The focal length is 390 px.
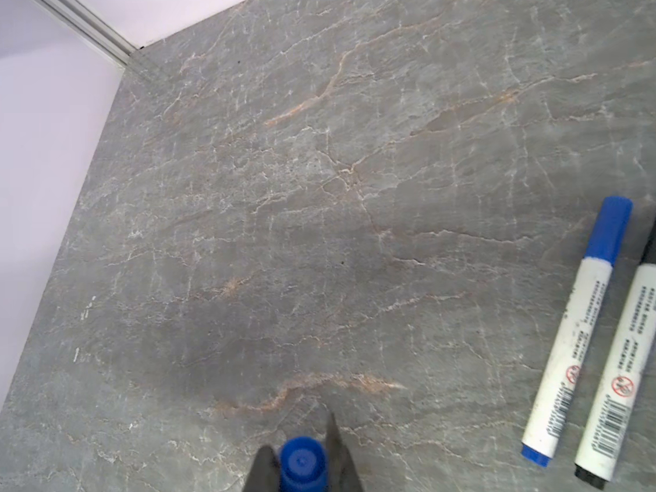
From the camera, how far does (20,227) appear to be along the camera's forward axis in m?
0.58

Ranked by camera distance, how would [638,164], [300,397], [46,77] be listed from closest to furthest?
[638,164], [300,397], [46,77]

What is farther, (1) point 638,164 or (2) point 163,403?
(2) point 163,403

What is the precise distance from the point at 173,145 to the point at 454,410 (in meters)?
0.45

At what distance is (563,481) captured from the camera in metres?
0.21

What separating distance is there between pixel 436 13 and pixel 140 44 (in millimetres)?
570

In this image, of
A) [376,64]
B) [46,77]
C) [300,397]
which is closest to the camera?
[300,397]

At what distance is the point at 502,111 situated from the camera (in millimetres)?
283

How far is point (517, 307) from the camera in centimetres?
24.0

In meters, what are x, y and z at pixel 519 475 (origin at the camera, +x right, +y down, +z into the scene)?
(0.100, 0.114, 0.216)

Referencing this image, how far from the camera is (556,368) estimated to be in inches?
8.31

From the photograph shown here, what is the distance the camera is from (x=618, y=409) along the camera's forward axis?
19.4 cm

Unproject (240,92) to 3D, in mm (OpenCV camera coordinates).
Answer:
(-106, -172, 460)

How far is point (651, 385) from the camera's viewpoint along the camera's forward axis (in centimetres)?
20.1

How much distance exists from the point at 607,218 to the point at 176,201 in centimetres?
41.5

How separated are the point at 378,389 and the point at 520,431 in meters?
0.09

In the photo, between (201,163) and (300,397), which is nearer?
(300,397)

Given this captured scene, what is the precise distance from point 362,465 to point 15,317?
1.971 feet

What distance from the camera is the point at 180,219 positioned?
0.45 metres

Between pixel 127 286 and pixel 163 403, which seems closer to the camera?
pixel 163 403

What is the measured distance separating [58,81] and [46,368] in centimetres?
43.3

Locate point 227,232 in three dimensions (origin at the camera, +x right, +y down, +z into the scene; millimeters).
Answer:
(-105, -14, 397)

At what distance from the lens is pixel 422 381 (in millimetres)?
255
